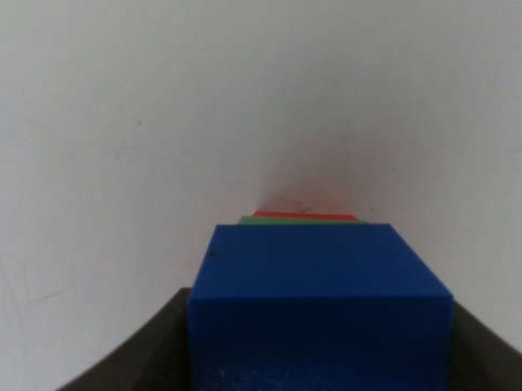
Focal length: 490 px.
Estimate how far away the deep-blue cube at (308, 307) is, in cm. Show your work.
True size ≈ 5.3 cm
Endpoints: (188, 309), (452, 306)
Size in the image = √((452 - 188)² + (309 - 306)²) = 264 px
Depth = focal length · true size / size in the image = 490 · 5.3 / 264 = 9.8 cm
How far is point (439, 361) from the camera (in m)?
0.098
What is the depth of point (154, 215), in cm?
23.5
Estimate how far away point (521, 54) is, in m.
0.232
